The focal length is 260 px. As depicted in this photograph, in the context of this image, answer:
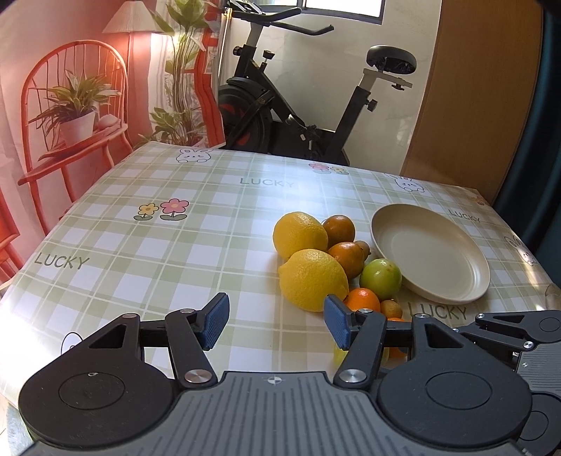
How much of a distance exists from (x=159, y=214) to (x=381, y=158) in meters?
1.342

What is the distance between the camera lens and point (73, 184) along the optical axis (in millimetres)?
648

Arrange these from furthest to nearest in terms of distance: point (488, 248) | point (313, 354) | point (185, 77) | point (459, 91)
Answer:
point (185, 77) → point (459, 91) → point (488, 248) → point (313, 354)

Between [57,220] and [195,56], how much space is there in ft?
2.784

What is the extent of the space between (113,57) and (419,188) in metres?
0.950

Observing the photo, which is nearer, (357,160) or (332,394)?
(332,394)

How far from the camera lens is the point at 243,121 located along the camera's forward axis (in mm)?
1173

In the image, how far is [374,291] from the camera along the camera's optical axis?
9.37 inches

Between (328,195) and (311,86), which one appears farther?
(311,86)

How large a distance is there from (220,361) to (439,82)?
2.481 feet

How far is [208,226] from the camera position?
32.8 centimetres

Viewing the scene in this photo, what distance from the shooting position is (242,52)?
100.8 cm

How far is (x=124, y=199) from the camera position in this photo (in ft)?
1.163

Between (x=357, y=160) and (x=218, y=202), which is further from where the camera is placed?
(x=357, y=160)

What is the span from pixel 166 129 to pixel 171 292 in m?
0.923

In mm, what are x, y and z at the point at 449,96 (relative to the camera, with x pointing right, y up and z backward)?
(459, 368, -501)

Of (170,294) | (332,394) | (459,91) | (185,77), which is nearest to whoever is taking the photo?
(332,394)

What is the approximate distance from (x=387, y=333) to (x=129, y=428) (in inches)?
3.63

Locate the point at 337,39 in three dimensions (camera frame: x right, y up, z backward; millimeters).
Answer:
(314, 990, -1017)

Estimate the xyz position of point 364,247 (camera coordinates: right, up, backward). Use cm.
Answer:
(10.5, -1.2, -29.6)

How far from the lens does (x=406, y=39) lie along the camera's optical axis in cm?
85.2

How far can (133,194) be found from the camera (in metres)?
0.366

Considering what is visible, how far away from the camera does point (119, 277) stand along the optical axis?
244 mm
